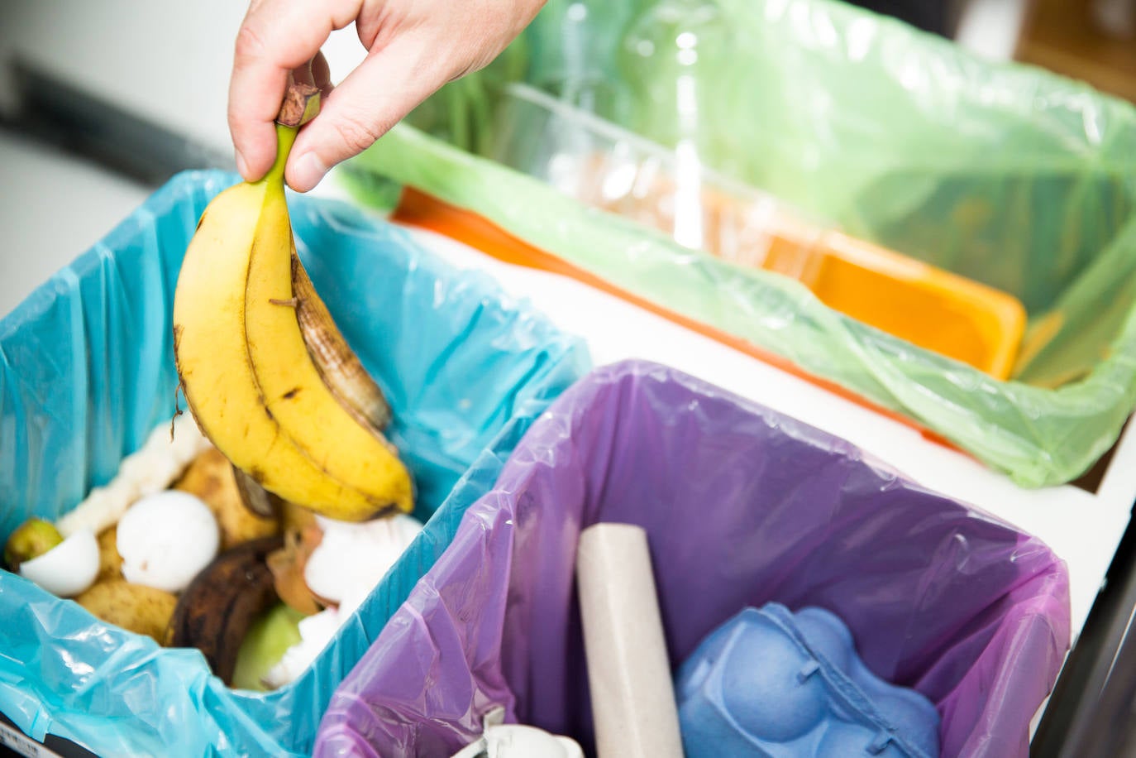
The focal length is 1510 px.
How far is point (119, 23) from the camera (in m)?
0.92
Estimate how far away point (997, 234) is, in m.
0.95
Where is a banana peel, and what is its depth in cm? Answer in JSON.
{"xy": [279, 357], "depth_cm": 66.6}
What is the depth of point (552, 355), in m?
0.71
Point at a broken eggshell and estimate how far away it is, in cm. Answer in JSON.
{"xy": [357, 554], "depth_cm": 70.9}
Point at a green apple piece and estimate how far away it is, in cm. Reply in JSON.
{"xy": [264, 645], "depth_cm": 73.0}
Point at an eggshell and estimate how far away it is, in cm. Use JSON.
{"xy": [167, 540], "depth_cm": 70.9}
